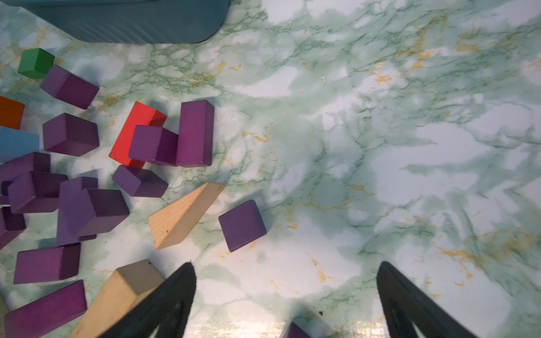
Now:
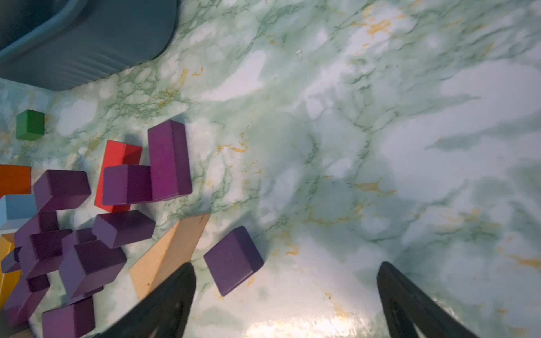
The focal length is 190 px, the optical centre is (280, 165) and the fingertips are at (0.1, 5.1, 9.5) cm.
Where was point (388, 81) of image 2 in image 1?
[383, 117]
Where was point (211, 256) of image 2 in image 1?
[225, 219]
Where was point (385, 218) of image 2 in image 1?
[365, 212]
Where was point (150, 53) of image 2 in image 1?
[194, 38]
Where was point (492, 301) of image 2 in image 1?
[423, 276]
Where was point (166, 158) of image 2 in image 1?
[196, 131]
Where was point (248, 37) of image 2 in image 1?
[285, 54]
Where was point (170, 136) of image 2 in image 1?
[203, 114]
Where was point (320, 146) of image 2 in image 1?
[328, 151]
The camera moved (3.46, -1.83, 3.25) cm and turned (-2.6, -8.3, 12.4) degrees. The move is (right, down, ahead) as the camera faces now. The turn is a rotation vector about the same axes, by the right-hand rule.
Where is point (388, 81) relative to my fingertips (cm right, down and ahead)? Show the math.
Same point in image 1: (383, 117)
Lens distortion: small
Corrected for the turn = (383, 117) rotated by (2.6, 8.3, -12.4) degrees = (408, 76)
Shift in x = 408 - 388 = 20 px
Pixels from centre = 408 - 280 = 128 px
Depth = (focal length × move right - pixels from centre × move ahead) / shift = (190 × 3.46 - 128 × 3.25) / 20 = (657.4 - 416) / 20 = 241.4 / 20 = 12.1 cm
Right of the camera ≈ 6.8 cm
Down from the camera ≈ -5.0 cm
Offset = (right, down, depth) - fingertips = (6.8, -5.0, 12.1) - (0.1, 5.1, 9.5) = (6.7, -10.1, 2.6) cm
Between the fingers? no
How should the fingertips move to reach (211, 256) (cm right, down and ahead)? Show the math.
Same point in image 1: (225, 219)
Lens distortion: small
Corrected for the turn = (225, 219) rotated by (2.6, 8.3, -12.4) degrees = (265, 216)
Shift in x = 265 - 211 = 54 px
Pixels from centre = 265 - 280 = -15 px
Depth = (focal length × move right - pixels from centre × move ahead) / shift = (190 × 3.46 - (-15) × 3.25) / 54 = (657.4 - (-48.75)) / 54 = 706.15 / 54 = 13.1 cm
Right of the camera ≈ -4.8 cm
Down from the camera ≈ 5.9 cm
Offset = (right, down, depth) - fingertips = (-4.8, 5.9, 13.1) - (0.1, 5.1, 9.5) = (-4.9, 0.8, 3.6) cm
Between the fingers? no
